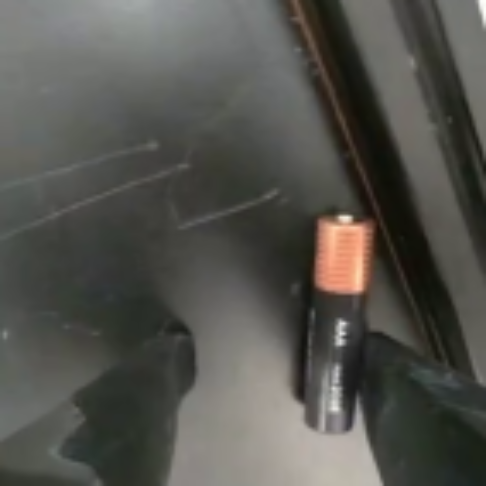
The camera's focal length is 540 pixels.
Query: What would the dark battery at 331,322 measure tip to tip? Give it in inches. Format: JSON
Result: {"estimate_in": 1.7}
